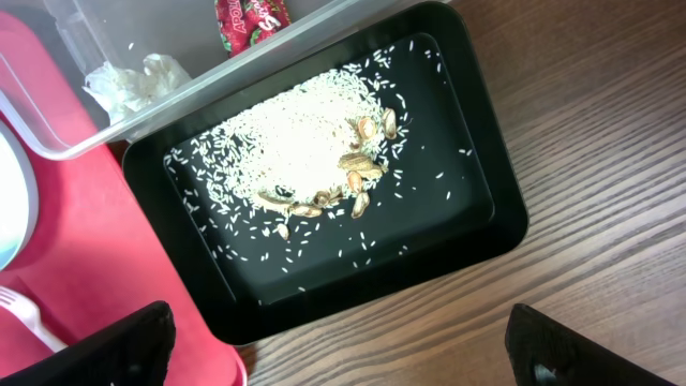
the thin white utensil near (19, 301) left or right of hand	left
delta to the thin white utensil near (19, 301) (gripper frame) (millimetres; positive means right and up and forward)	[-316, -168, 190]
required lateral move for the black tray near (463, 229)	right
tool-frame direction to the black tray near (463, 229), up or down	down
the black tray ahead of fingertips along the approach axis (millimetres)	184
